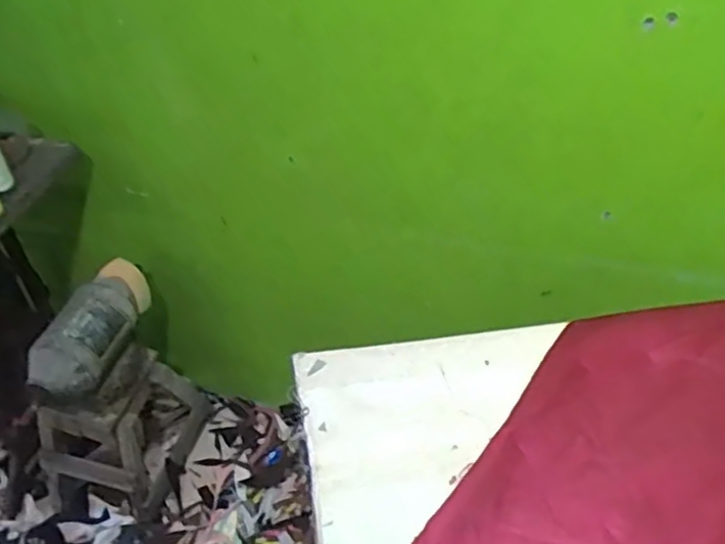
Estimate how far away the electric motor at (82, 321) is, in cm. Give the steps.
Edge pixels: (141, 271), (41, 398)
True span ≈ 28.5 cm
Span in pixels = √((141 - 41)² + (398 - 271)²) = 162 px
Focal length ≈ 690 px
Distance from the camera = focal length · true span / span in pixels = 690 · 28.5 / 162 = 121.4 cm
